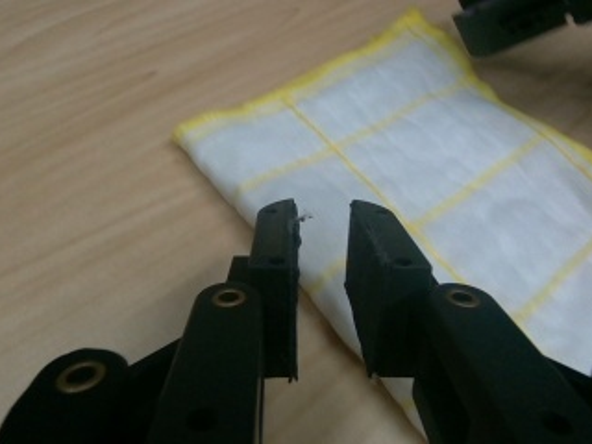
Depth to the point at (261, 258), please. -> 7.9 cm.
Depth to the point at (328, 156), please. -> 17.1 cm.
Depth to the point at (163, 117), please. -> 18.4 cm.
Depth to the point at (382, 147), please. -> 18.0 cm.
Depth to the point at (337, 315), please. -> 13.4 cm.
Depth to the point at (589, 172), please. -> 18.0 cm.
